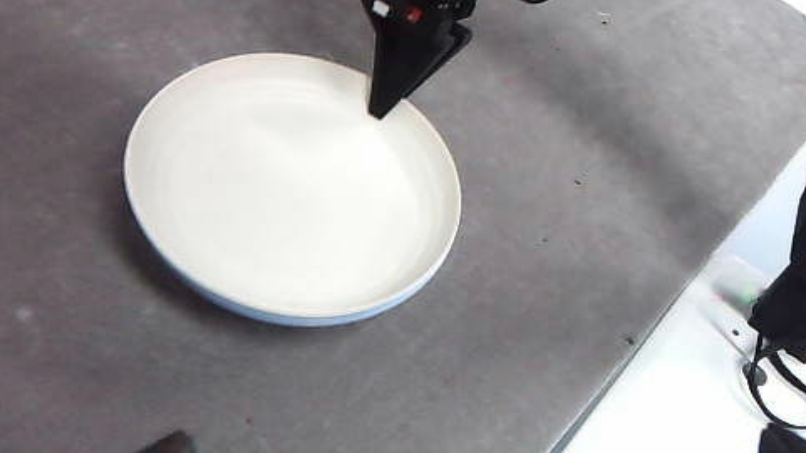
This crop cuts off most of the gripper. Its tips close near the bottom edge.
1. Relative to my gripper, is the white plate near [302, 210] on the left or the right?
left
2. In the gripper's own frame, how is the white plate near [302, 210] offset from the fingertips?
124 mm left, 77 mm down, 401 mm forward.
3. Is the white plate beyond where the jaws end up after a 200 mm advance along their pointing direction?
Yep.
